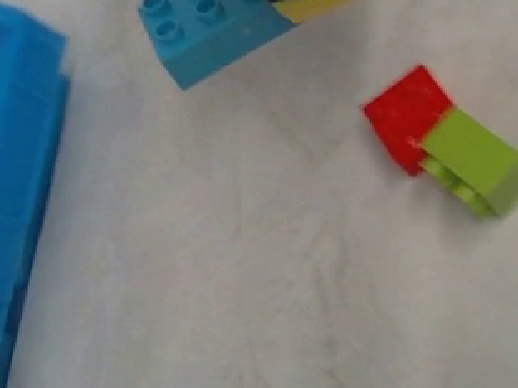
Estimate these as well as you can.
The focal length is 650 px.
1. Which is nearer in depth, the red lego near <412, 106> or the light blue brick near <216, 17>?
light blue brick
2. Quick check: width of the lime green lego near <474, 164> in cm? Leave out the unit.
2.5
3. If I'm looking through this camera, how far away is the lime green lego near <474, 164> in cm? Leave out the unit.
22.6
